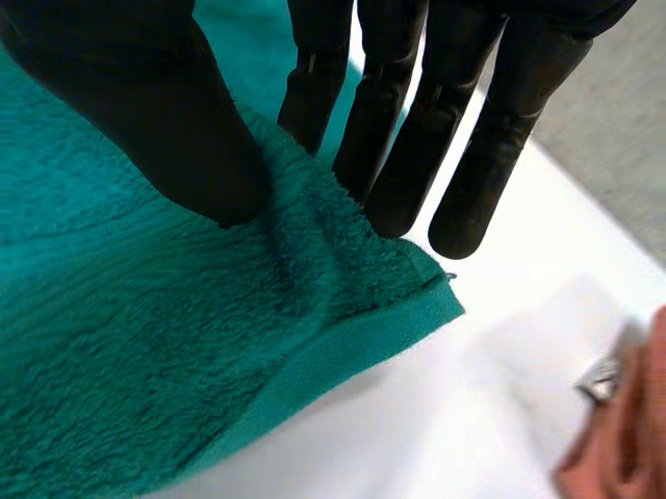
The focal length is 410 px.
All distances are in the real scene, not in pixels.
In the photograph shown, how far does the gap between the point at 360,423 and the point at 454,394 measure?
60 millimetres

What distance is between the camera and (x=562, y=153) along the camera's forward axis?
1.688ft

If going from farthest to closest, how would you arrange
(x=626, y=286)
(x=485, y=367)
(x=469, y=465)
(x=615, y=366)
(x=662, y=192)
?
(x=662, y=192) > (x=626, y=286) > (x=615, y=366) > (x=485, y=367) > (x=469, y=465)

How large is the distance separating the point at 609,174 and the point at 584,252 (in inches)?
6.53

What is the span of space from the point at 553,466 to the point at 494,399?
0.04 m

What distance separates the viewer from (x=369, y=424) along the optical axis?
0.17 metres

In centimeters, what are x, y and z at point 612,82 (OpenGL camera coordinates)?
(32.0, 18.5, -45.9)

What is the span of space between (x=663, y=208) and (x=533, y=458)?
1.375 feet

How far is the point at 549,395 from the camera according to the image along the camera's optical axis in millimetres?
238

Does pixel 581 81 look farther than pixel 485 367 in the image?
Yes

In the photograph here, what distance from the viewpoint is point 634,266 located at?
439 millimetres

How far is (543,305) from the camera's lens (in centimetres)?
29.4

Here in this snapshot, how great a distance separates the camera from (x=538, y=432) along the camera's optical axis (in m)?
0.22

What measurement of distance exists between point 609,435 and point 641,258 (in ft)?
1.14

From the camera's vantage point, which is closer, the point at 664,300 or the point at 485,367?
the point at 485,367

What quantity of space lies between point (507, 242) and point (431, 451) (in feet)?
0.64

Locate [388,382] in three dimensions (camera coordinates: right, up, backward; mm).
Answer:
(27, -63, -189)

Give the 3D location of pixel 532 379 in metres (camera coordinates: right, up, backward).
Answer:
(0.119, -0.079, -0.239)

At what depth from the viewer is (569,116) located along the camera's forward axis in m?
0.50

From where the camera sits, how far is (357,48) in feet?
1.31

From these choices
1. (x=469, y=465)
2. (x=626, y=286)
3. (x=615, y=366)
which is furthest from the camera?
(x=626, y=286)

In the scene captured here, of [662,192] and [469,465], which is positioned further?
[662,192]

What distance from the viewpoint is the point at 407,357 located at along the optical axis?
20.4 centimetres
